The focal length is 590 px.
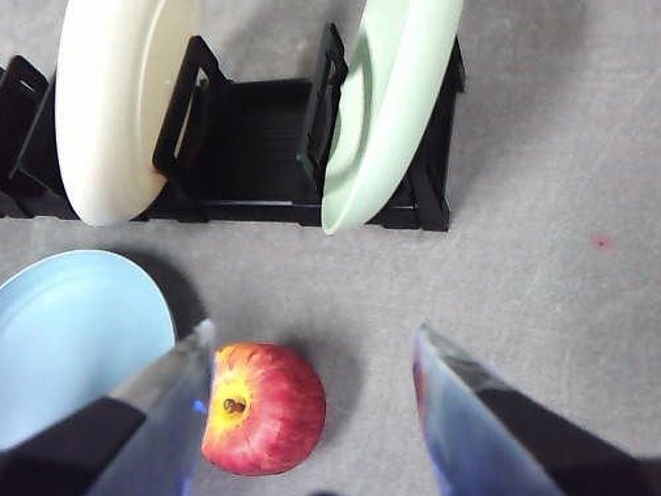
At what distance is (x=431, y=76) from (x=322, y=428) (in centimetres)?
20.1

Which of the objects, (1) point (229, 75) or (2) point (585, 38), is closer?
(2) point (585, 38)

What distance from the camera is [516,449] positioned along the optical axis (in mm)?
85

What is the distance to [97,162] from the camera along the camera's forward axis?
0.30 meters

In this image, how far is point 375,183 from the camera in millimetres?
262

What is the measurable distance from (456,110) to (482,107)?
0.68 inches

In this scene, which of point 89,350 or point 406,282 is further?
point 89,350

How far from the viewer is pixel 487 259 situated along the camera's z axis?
0.36 m

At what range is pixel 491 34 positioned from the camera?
1.368 ft

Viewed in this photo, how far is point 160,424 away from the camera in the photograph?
9.5 cm

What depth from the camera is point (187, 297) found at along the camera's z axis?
0.41 metres

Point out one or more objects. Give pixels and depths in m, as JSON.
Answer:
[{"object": "apple", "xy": [267, 407], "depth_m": 0.303}, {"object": "rack", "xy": [254, 152], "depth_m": 0.442}, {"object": "sage-green plate", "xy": [397, 62], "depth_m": 0.231}, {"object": "cream-white plate", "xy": [123, 73], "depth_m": 0.295}]

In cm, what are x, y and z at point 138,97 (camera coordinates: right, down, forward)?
(-10.5, -8.2, 31.6)

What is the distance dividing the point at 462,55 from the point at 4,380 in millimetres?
409

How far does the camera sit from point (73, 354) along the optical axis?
0.42 m

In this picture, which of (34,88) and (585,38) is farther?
(34,88)

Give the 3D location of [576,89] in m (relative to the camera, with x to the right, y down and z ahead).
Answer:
(0.157, -0.101, 0.379)

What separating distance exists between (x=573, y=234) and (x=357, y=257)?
0.13 metres
